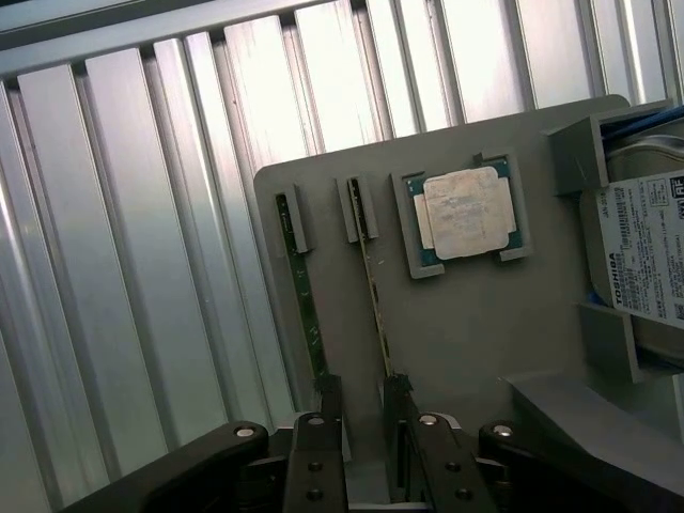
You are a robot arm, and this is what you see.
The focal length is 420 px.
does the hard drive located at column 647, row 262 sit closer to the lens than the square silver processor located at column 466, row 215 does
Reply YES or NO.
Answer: YES
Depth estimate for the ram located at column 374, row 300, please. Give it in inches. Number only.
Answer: 8.7
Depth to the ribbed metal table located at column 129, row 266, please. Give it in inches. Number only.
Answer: 9.5
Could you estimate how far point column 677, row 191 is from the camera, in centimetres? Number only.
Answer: 15.4
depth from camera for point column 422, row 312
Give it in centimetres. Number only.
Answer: 23.1
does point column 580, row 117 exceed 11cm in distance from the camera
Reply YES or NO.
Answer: YES
